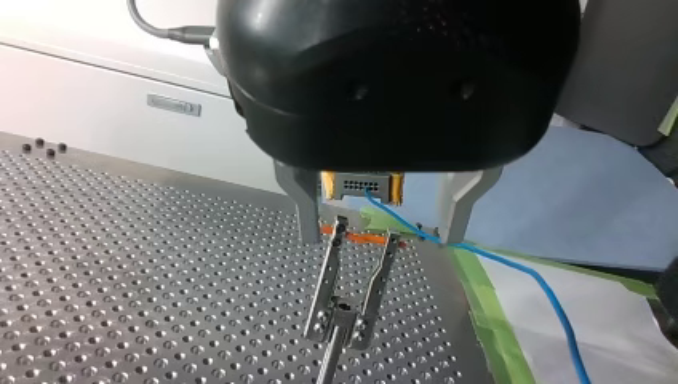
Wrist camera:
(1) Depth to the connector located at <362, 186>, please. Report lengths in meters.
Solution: 0.387 m.
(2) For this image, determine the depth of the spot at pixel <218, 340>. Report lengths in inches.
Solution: 14.8 in.
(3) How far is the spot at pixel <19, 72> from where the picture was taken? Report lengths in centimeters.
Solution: 106.9 cm.
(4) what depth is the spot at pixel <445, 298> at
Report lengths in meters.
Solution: 0.529 m.
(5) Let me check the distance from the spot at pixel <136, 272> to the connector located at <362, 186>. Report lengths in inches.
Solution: 8.5 in.
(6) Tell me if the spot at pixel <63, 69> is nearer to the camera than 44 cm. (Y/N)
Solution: N.
